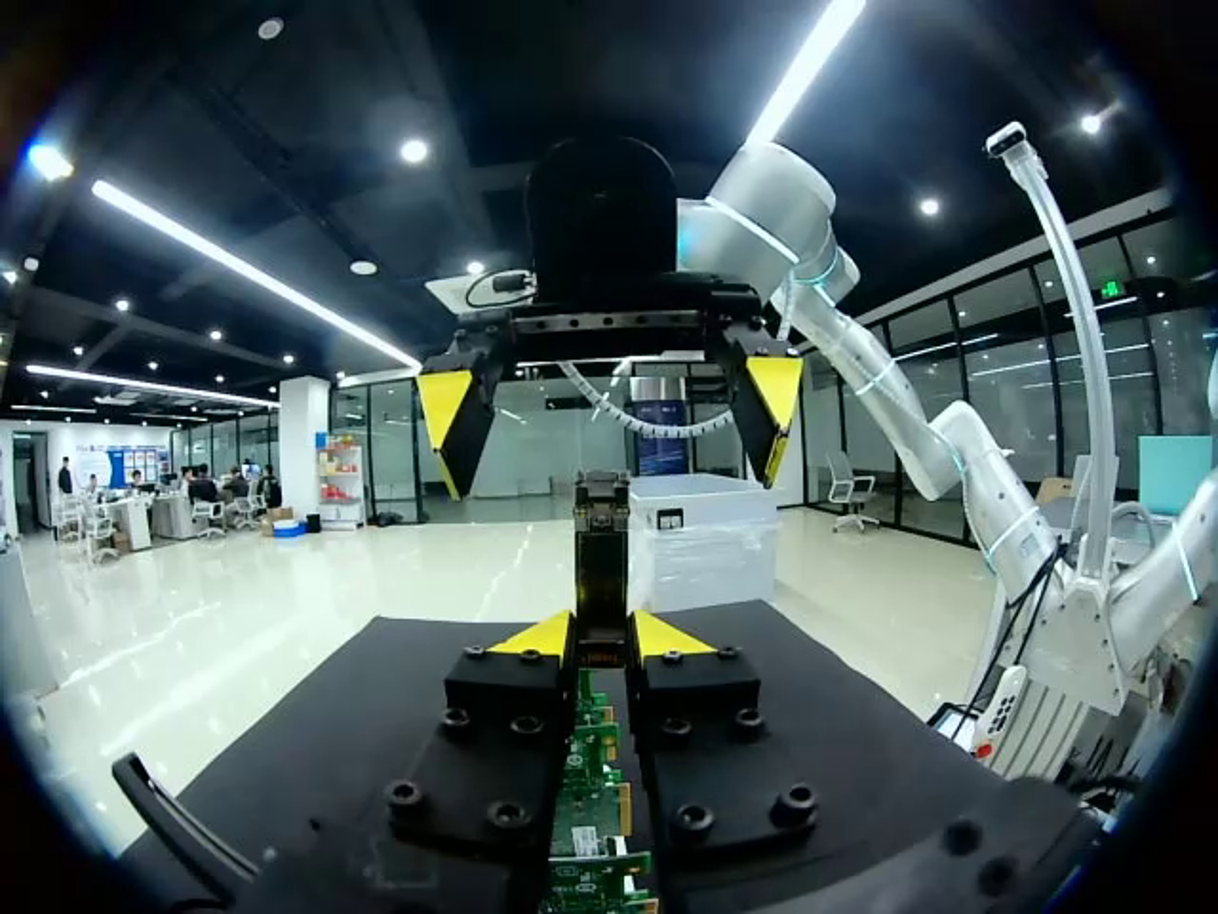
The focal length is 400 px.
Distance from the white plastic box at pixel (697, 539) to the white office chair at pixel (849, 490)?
approx. 2917 mm

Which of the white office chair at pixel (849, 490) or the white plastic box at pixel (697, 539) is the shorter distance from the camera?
the white plastic box

